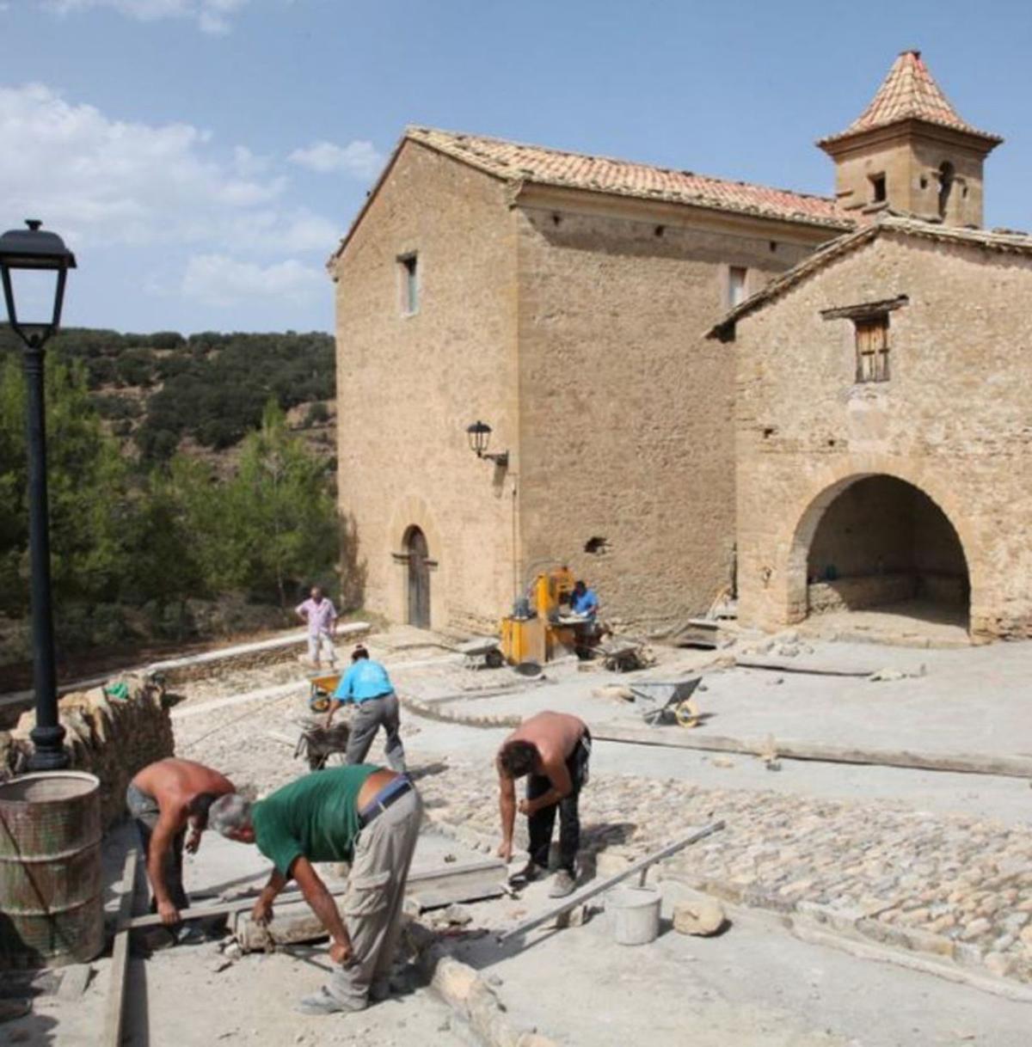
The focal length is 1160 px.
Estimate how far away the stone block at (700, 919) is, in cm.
640.2
